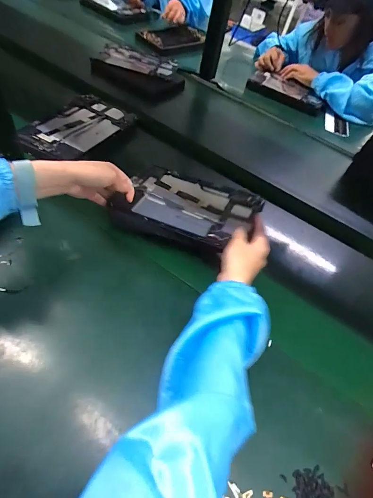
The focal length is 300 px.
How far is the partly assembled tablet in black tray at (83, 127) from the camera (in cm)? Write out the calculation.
Endpoints: (32, 156), (124, 110)
Physical span ≈ 23.3 cm
Span in the image = √((124 - 32)² + (156 - 110)²) = 103 px
Depth = focal length · physical span / span in the image = 300 · 23.3 / 103 = 67.9 cm
